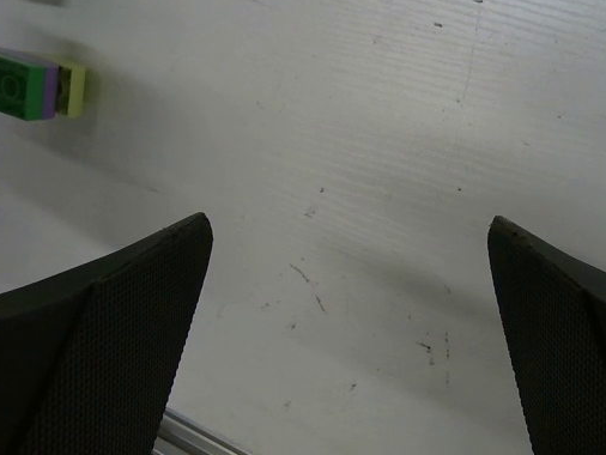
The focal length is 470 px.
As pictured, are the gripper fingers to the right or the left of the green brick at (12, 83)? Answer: Right
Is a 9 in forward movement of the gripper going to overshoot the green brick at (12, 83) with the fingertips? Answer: Yes
